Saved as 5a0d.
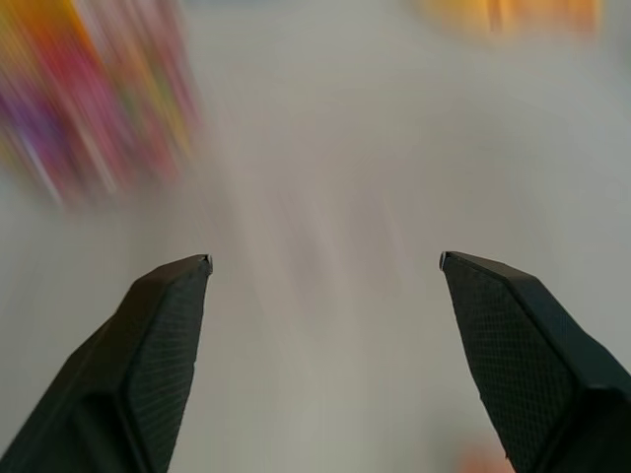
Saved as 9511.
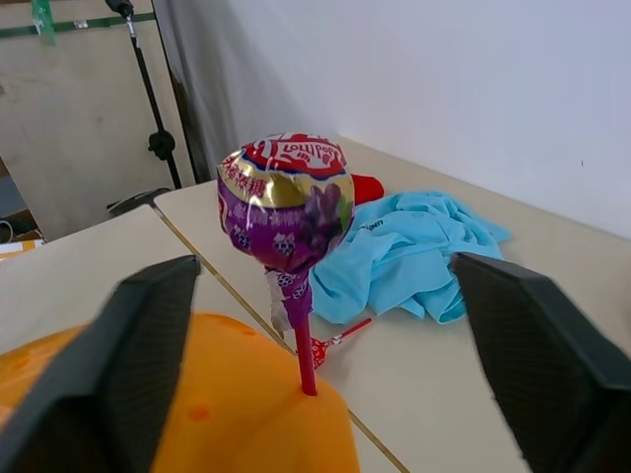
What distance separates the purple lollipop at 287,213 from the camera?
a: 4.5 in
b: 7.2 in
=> a
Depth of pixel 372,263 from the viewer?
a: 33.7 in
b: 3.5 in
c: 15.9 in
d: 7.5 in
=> c
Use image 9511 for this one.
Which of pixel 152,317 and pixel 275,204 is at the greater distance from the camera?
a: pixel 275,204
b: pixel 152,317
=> a
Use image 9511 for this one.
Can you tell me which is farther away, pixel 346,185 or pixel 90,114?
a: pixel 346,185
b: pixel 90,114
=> b
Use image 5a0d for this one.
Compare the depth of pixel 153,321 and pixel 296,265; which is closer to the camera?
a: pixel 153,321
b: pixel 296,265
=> a
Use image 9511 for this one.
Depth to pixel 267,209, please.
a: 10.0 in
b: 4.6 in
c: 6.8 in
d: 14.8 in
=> b
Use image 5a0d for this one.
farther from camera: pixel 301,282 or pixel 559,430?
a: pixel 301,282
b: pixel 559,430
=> a
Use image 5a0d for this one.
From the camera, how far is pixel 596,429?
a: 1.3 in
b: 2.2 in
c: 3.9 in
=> b
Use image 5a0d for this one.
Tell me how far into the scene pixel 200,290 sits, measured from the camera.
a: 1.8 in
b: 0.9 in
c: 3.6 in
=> c
